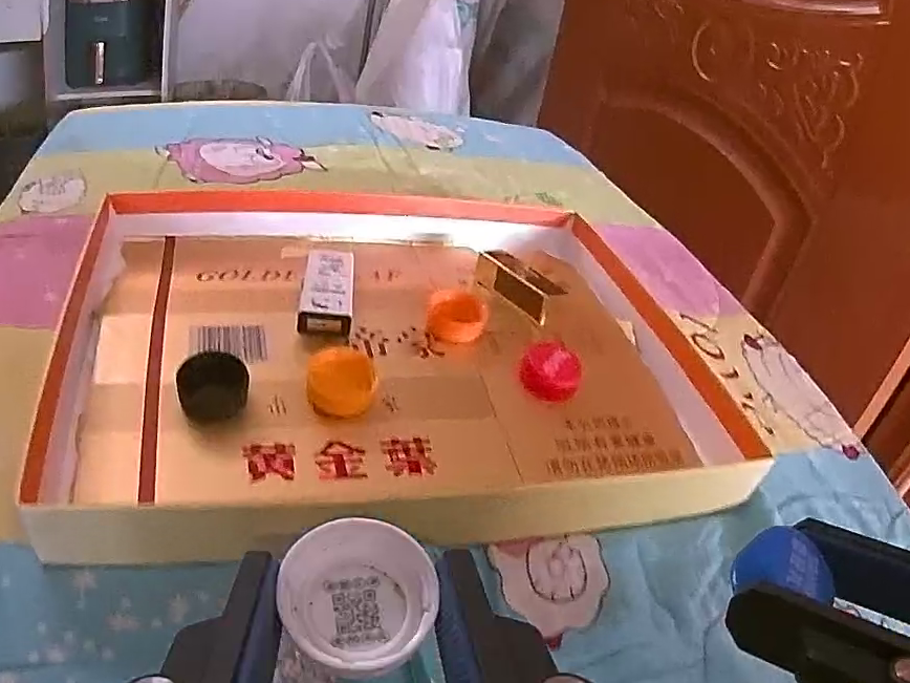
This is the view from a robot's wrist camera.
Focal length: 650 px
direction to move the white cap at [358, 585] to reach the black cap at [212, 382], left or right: left
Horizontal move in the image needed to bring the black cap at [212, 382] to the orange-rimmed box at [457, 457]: right.
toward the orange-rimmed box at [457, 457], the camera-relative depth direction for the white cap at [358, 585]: farther
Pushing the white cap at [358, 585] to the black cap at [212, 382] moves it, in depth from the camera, farther
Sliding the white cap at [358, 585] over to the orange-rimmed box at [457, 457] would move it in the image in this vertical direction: up.
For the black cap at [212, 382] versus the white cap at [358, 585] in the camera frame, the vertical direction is up.
